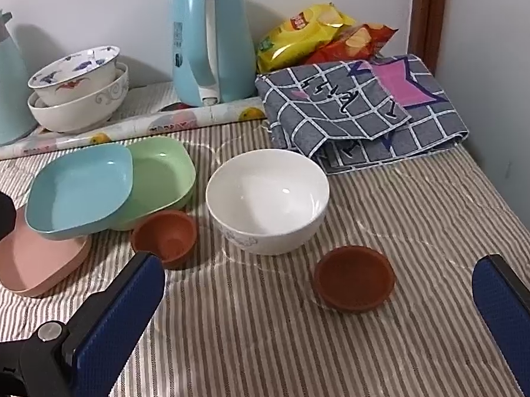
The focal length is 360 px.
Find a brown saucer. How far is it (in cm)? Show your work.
Position in the image: (354, 277)
Edge pixels: (311, 279), (396, 279)
Apparent span = 396 − 311 = 85 px
Actual span ≈ 7.5 cm
Distance = focal length × actual span / apparent span = 360 × 7.5 / 85 = 31.8 cm
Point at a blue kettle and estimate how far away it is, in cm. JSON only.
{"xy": [211, 39], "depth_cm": 48.0}
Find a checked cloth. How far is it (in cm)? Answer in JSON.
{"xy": [362, 103], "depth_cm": 51.5}
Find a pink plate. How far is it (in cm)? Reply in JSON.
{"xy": [37, 259], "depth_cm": 31.6}
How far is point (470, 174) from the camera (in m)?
0.463
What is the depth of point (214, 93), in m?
0.542
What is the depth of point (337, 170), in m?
0.457
